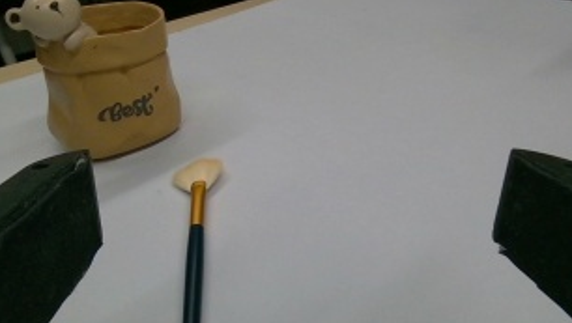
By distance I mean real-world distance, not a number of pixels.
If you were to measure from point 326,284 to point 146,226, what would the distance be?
0.092m

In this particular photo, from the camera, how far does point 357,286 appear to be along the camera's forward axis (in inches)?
6.78

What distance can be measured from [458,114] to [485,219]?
10.7 centimetres

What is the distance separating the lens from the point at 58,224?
75mm

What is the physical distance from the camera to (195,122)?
0.282 meters

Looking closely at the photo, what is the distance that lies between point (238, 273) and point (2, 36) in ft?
5.255

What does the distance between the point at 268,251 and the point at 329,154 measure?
0.283 feet

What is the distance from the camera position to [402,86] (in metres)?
0.326

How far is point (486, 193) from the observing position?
22.2 centimetres

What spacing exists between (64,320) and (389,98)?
25.3cm

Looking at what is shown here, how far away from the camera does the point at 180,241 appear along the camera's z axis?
192 mm

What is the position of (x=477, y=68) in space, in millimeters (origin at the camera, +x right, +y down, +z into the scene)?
(164, -80, 355)

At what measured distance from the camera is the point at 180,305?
0.164 meters

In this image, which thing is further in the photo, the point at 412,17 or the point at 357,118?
the point at 412,17

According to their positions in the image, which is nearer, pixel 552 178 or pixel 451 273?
pixel 552 178

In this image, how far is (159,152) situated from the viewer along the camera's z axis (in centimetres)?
25.3

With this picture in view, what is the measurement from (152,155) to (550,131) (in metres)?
0.259

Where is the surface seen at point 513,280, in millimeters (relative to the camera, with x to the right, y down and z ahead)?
(97, 51, 176)

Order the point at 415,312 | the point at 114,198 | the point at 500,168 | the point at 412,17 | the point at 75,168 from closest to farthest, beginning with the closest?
the point at 75,168, the point at 415,312, the point at 114,198, the point at 500,168, the point at 412,17

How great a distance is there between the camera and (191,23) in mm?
456

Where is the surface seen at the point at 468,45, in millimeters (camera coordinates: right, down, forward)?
(175, -112, 398)

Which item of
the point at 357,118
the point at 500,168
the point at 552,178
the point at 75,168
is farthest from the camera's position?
the point at 357,118

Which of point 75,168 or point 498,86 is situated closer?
point 75,168
